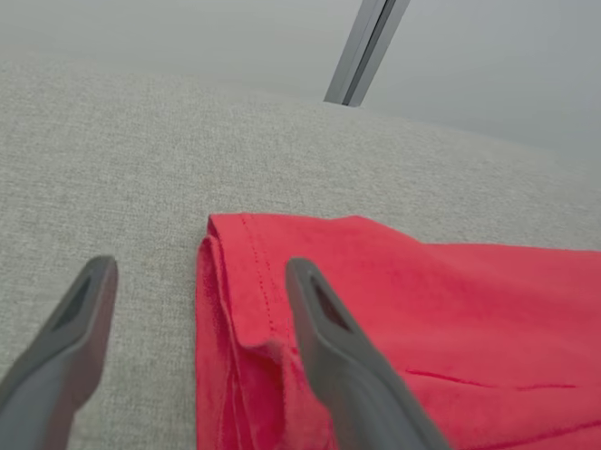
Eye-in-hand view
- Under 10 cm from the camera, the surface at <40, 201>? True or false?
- False
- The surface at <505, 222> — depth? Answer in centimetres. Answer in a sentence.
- It's about 27.9 cm away.
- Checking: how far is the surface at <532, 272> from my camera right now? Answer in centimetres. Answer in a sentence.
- It's about 23.0 cm away.
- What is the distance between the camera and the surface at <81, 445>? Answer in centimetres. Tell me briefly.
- Depth: 11.5 cm.
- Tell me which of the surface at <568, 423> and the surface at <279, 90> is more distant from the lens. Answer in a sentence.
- It would be the surface at <279, 90>.
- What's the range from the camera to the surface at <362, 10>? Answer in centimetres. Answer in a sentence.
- It's 62.2 cm away.
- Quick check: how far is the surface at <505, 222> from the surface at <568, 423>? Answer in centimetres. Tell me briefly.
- Roughly 13.4 cm.
